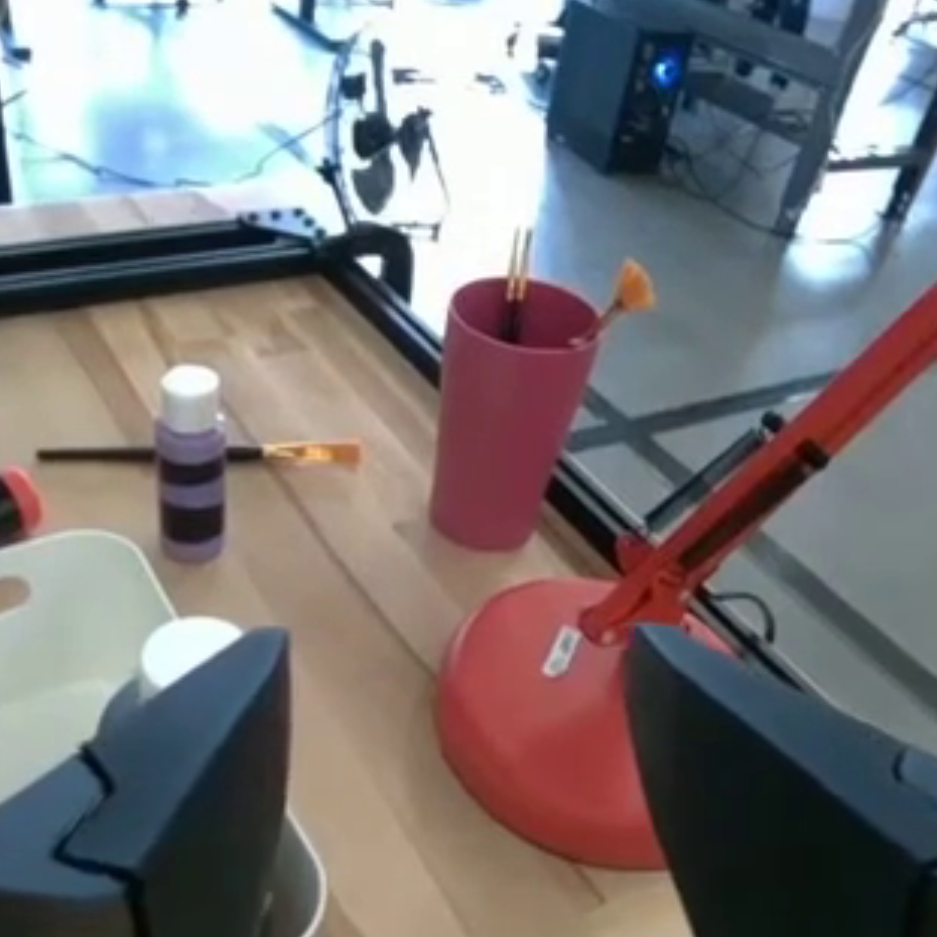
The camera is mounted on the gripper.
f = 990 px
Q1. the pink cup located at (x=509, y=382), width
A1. About 6 cm

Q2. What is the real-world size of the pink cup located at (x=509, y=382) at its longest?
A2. About 14 cm

